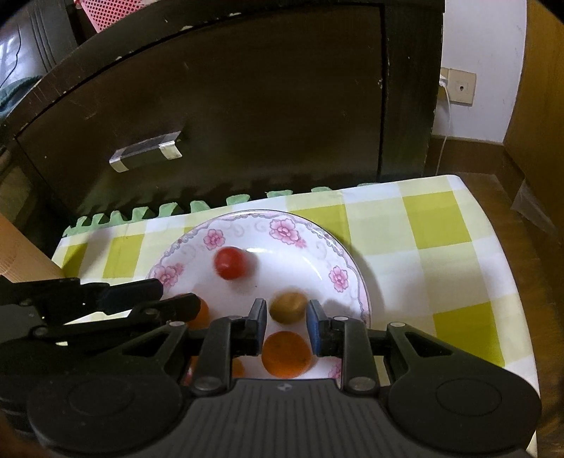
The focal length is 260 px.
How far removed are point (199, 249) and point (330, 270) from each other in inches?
4.47

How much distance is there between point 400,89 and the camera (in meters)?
0.166

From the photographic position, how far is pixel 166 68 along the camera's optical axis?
163 mm

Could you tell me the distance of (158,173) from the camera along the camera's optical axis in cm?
25.8

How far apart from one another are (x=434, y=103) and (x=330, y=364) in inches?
8.57

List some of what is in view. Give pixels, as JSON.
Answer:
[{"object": "brown fruit", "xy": [289, 307]}]

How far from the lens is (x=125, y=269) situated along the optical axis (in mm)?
255

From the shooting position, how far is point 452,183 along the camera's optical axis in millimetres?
219

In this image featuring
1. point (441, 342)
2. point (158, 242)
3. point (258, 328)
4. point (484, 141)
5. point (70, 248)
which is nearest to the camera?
point (441, 342)

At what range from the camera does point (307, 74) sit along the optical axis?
0.554ft

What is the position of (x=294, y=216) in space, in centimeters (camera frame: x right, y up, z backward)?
(0.8, 2.2, -20.4)

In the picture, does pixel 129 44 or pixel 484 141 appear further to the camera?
pixel 484 141

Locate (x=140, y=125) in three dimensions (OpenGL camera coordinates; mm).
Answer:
(-138, 115, -208)

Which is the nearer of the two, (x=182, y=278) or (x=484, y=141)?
(x=182, y=278)

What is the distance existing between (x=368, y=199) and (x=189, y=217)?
0.614 feet

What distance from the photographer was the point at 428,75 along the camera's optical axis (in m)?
0.149

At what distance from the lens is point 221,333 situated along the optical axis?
3.31 inches

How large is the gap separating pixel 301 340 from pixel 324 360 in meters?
0.023
